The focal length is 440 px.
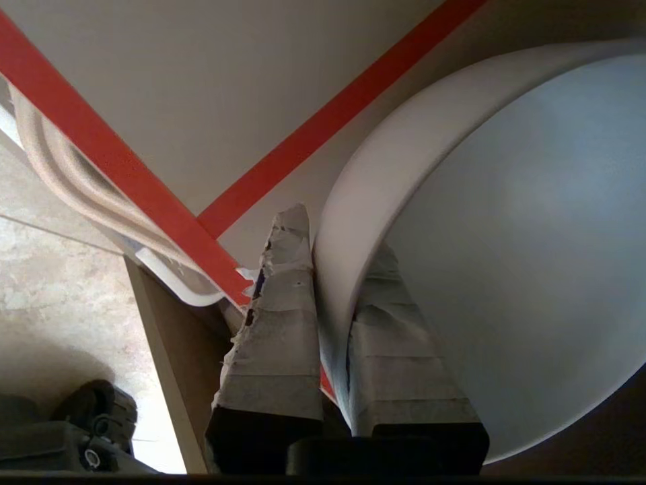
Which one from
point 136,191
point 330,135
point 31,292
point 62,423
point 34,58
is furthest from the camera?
point 31,292

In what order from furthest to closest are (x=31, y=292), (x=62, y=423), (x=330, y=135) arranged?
(x=31, y=292) > (x=62, y=423) > (x=330, y=135)

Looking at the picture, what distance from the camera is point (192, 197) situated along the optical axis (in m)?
0.124

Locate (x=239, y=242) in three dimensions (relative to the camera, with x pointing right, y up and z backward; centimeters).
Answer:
(-2.7, 0.0, -13.8)

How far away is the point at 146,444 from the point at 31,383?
0.255 m

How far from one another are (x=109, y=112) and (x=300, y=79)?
5.3cm

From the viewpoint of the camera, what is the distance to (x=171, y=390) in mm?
357

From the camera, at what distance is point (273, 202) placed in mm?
137

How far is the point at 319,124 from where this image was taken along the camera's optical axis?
0.133m

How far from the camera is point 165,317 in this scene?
0.463 meters

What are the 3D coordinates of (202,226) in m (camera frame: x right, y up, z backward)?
(-0.037, 0.005, -0.130)

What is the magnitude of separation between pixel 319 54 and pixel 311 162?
31 millimetres

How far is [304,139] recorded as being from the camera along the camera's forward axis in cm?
13.2

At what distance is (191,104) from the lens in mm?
113

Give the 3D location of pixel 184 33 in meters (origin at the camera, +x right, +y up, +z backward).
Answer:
(-0.034, 0.051, -0.105)

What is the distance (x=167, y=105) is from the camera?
4.33 inches

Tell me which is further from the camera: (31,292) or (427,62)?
(31,292)

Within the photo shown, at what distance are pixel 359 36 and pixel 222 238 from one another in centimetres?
7.2

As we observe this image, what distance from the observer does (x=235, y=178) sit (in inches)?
5.03

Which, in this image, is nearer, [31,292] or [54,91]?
[54,91]

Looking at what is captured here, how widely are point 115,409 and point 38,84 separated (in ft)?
2.076

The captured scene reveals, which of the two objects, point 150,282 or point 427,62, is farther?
point 150,282
